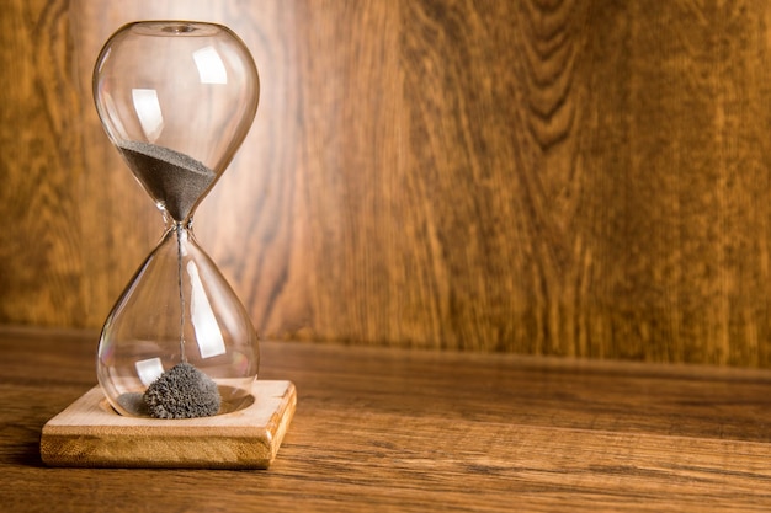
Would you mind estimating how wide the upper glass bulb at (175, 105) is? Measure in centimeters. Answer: 5.3 cm
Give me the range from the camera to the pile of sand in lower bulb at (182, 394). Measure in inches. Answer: 21.4 in
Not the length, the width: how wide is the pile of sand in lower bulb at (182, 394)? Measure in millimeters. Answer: 25 mm
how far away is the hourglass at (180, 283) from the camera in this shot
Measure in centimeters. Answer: 55.5 cm
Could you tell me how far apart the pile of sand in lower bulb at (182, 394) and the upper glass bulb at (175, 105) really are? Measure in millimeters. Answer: 98 mm
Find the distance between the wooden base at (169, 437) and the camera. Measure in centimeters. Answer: 53.0 cm
